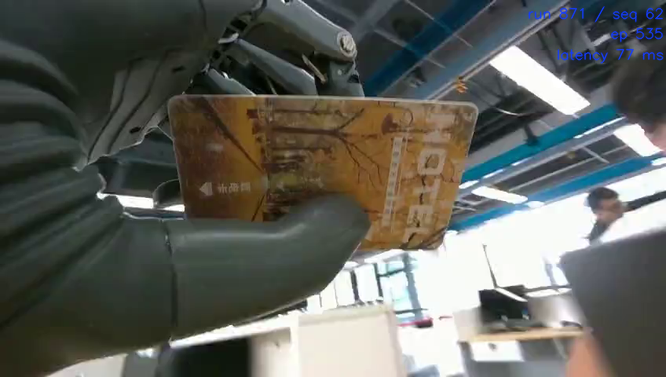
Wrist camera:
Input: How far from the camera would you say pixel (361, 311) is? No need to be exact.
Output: around 50 cm
